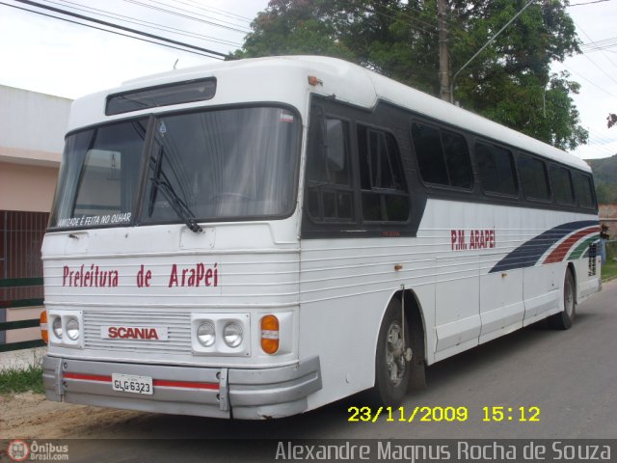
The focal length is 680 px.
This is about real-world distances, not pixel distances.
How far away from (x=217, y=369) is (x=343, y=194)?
1852mm

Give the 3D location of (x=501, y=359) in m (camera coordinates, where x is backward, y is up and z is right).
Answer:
(-9.59, -1.79, 2.71)

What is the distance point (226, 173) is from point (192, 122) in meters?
0.61

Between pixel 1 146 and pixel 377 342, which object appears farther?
pixel 1 146

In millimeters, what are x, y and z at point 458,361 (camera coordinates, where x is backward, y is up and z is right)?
(-9562, -1811, 2094)

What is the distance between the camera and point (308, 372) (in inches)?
206

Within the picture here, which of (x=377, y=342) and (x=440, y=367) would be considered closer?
(x=377, y=342)

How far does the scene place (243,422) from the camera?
6.65 metres

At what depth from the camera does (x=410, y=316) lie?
7.19 meters

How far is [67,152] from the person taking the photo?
21.2 feet

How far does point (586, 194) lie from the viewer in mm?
13875

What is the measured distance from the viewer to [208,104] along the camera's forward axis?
5.61 m

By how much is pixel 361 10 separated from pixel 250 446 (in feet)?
57.4

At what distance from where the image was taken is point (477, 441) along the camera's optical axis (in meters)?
5.82

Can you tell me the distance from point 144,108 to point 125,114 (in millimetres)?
207

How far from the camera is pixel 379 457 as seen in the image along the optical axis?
546cm

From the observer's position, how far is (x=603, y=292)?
19578 mm

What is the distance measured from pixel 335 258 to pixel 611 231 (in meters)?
44.5

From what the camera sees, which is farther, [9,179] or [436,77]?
[436,77]

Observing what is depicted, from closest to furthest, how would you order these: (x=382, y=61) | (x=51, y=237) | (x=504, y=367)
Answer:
(x=51, y=237) < (x=504, y=367) < (x=382, y=61)

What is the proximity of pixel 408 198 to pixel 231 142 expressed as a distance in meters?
2.27

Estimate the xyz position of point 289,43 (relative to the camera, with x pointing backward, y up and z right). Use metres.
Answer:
(-19.48, 5.34, -0.53)

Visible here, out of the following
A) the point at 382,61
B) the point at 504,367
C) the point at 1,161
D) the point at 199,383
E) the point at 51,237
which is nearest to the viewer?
the point at 199,383
